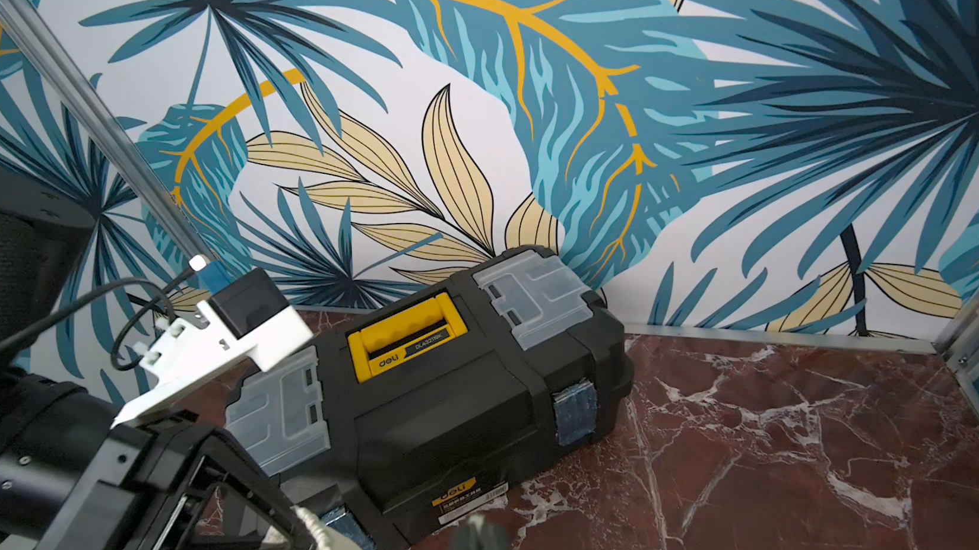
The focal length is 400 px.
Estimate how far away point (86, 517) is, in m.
0.15
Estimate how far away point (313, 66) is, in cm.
50.6
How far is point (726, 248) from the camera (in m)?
0.53
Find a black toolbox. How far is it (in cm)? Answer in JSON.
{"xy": [441, 399], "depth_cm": 36.8}
